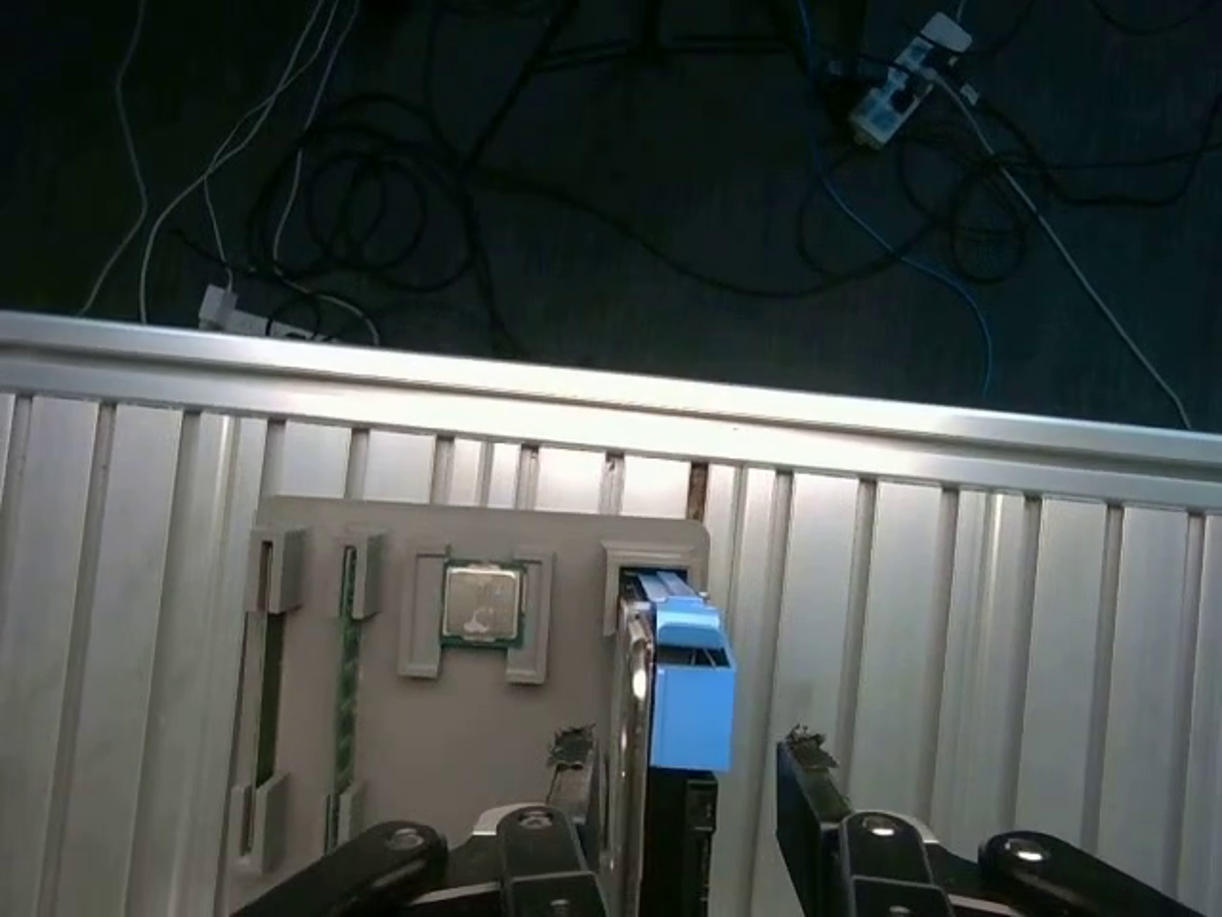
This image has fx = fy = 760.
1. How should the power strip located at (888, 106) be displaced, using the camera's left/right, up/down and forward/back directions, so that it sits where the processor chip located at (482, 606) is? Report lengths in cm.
Left 49.4 centimetres, down 63.0 centimetres, back 85.0 centimetres.
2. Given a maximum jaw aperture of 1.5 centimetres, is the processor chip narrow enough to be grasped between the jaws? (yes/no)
No.
